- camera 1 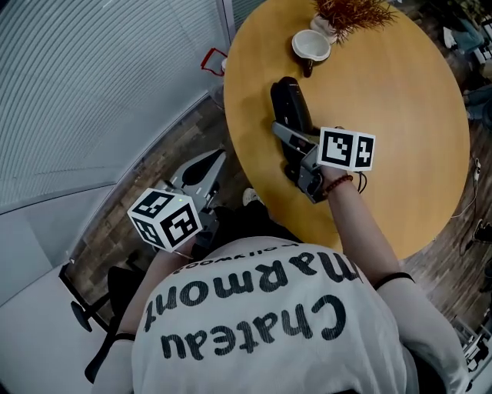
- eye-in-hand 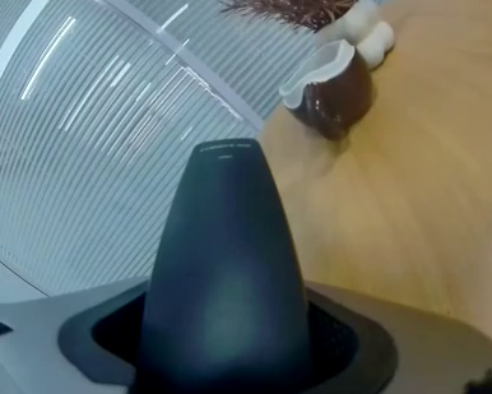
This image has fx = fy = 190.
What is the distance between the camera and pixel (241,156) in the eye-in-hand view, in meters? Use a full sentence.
The depth of pixel (241,156) in the eye-in-hand view is 0.114 metres.

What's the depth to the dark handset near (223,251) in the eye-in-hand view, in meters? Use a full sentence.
Seen from the camera, the dark handset near (223,251) in the eye-in-hand view lies at a depth of 0.078 metres.

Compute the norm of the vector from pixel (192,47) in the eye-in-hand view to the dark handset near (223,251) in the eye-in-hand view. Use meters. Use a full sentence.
The estimated distance from the dark handset near (223,251) in the eye-in-hand view to pixel (192,47) in the eye-in-hand view is 0.616 metres.

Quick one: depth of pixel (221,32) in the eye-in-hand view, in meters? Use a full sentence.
The depth of pixel (221,32) in the eye-in-hand view is 0.460 metres.

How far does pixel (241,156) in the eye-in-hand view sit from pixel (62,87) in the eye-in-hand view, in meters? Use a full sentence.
The estimated distance from pixel (241,156) in the eye-in-hand view to pixel (62,87) in the eye-in-hand view is 0.710 metres.

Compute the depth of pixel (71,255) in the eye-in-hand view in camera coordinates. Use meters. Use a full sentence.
In camera coordinates, pixel (71,255) in the eye-in-hand view has a depth of 0.565 metres.

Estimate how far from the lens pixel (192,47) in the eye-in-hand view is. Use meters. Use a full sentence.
From the lens, pixel (192,47) in the eye-in-hand view is about 0.458 metres away.

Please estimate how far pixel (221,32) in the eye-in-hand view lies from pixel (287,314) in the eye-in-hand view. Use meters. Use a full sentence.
The direct distance between pixel (221,32) in the eye-in-hand view and pixel (287,314) in the eye-in-hand view works out to 0.671 metres.

